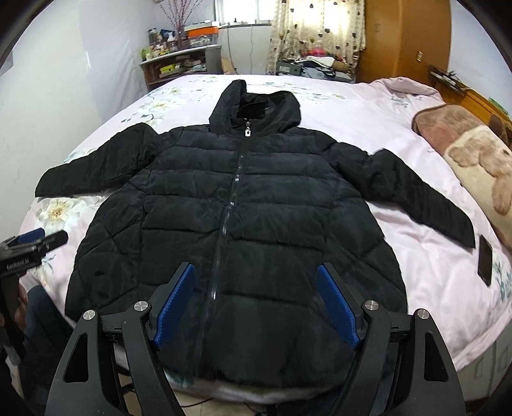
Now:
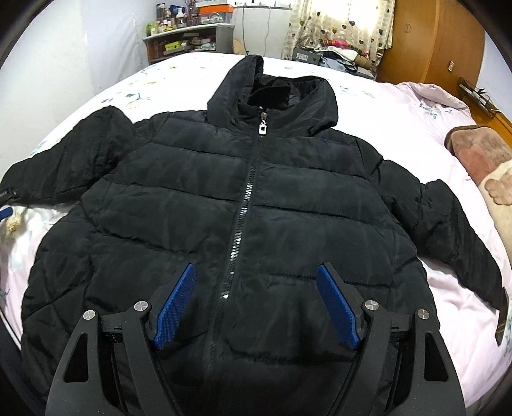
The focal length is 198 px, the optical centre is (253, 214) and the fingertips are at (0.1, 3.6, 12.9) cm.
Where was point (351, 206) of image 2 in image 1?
[306, 170]
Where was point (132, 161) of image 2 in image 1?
[164, 157]
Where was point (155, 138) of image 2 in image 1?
[177, 143]
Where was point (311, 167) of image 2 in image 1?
[279, 151]
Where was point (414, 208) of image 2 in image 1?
[355, 167]
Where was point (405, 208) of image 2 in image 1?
[347, 168]
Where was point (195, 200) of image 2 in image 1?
[208, 174]
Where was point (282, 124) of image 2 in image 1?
[261, 128]
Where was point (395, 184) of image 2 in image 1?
[341, 154]
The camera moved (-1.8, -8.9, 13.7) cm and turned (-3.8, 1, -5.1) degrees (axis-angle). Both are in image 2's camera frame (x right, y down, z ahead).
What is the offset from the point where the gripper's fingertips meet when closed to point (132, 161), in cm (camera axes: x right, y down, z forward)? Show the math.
In image 1: (164, 157)
Lens distortion: too large to triangulate
Depth by eye ≈ 22.2 cm
Right of the camera ≈ -16.4 cm
Down from the camera ≈ -7.1 cm
From the fingertips = (right, down, depth) − fingertips = (-16.4, -7.1, 22.2) − (0.1, 3.6, 12.9) = (-16.5, -10.7, 9.3) cm
If I closed now, would that point be between the fingertips? no
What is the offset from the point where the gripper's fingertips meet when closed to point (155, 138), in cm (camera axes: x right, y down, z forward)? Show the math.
In image 1: (177, 143)
Lens distortion: too large to triangulate
Depth by eye ≈ 25.5 cm
Right of the camera ≈ -14.8 cm
Down from the camera ≈ -11.4 cm
From the fingertips = (right, down, depth) − fingertips = (-14.8, -11.4, 25.5) − (0.1, 3.6, 12.9) = (-14.9, -15.0, 12.6) cm
If I closed now, would that point be between the fingertips? no
